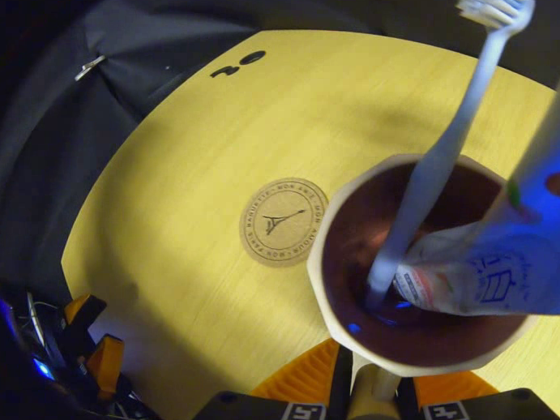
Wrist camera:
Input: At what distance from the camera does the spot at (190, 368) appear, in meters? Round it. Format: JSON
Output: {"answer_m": 0.22}
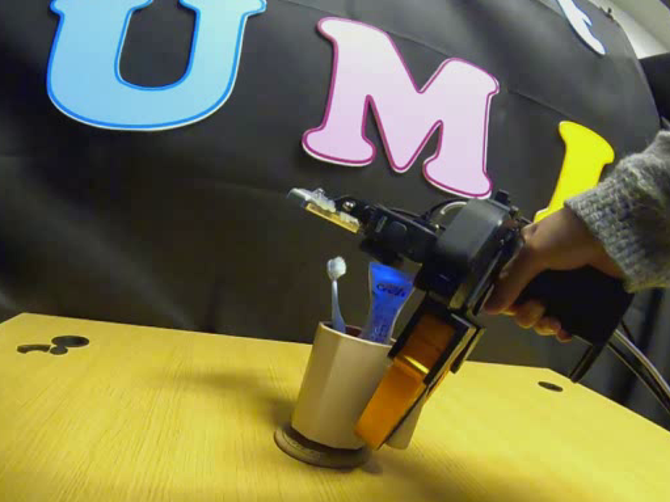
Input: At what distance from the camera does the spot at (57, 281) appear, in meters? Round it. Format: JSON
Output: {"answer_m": 0.57}
